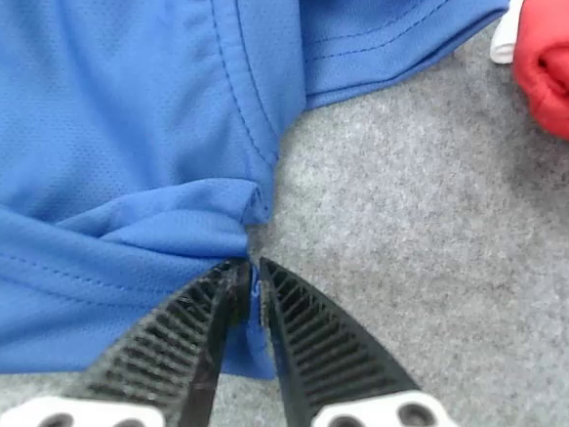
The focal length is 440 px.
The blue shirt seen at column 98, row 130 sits 4.9 inches from the camera.
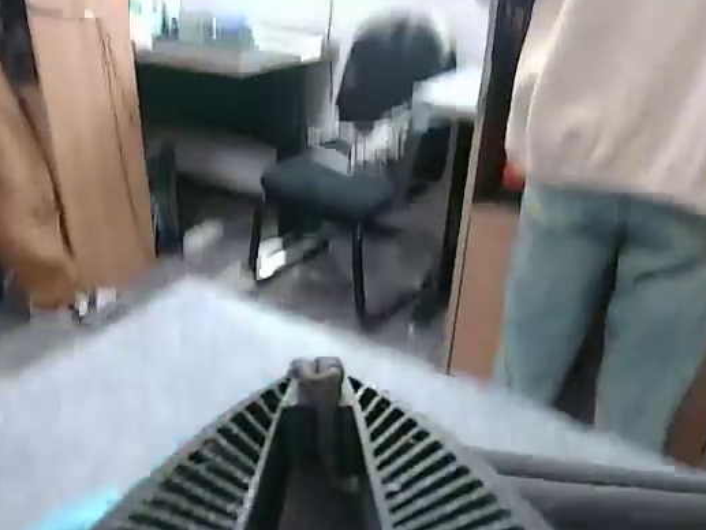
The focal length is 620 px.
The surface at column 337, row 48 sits 80.7 inches from the camera.
